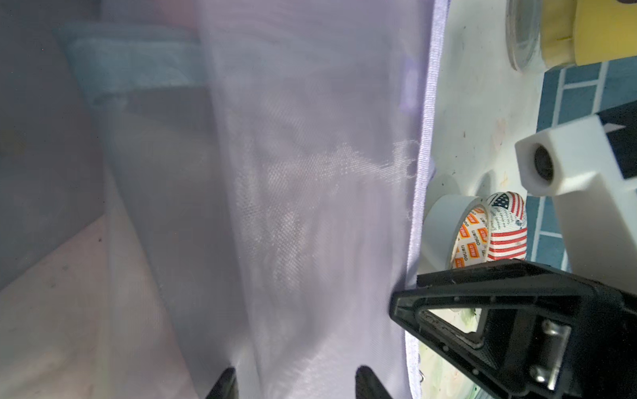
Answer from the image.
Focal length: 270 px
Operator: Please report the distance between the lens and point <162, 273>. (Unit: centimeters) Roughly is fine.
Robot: About 9 centimeters from the camera.
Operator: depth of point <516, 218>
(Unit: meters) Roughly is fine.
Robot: I'd say 0.28 meters.
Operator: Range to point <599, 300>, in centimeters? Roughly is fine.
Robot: Approximately 11 centimeters.
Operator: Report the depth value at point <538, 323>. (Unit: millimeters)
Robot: 121 millimeters, roughly.
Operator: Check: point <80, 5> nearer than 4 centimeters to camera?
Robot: No
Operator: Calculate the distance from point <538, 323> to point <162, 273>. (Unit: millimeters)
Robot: It comes to 156 millimeters.
